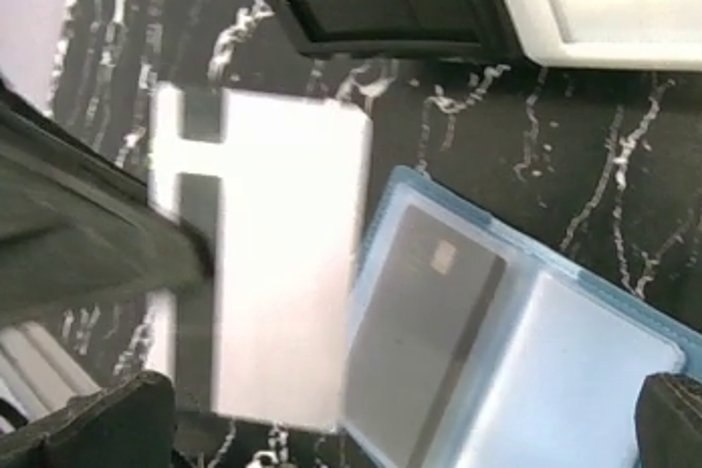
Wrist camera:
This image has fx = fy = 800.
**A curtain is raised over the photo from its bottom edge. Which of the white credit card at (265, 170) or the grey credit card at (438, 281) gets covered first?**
the grey credit card

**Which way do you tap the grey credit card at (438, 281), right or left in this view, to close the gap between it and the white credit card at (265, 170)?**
left

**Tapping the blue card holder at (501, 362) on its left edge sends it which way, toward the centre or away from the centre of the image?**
away from the centre

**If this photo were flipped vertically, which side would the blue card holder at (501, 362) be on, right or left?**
right

